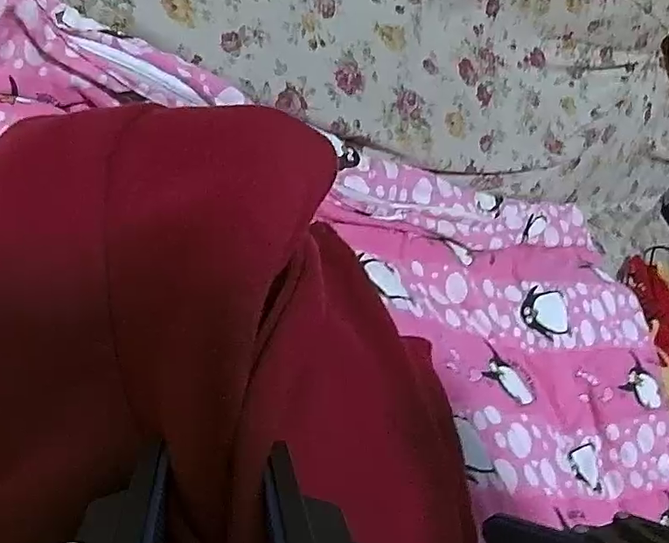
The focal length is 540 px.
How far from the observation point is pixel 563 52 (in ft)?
1.79

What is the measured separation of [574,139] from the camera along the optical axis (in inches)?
21.79

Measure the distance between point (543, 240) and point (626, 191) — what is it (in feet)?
0.87

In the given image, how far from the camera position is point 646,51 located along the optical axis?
583 mm

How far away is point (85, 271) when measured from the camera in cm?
13.0

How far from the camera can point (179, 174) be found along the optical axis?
0.14m

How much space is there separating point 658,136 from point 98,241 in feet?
2.54

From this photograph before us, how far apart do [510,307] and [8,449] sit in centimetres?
43.2

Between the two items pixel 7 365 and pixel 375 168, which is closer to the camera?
pixel 7 365

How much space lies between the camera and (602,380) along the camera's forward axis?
1.474ft

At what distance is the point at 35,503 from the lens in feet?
0.33

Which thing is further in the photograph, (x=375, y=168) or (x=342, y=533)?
(x=375, y=168)

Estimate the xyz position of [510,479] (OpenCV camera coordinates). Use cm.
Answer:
(11.8, 12.8, 31.4)

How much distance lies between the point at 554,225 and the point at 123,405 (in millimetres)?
522

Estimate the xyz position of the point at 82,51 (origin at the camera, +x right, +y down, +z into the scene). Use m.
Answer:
(-0.146, -0.139, 0.283)

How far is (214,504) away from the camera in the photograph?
9.8 cm

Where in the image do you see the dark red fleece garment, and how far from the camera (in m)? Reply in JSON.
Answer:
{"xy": [80, 344], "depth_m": 0.122}

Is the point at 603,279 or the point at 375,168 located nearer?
the point at 375,168
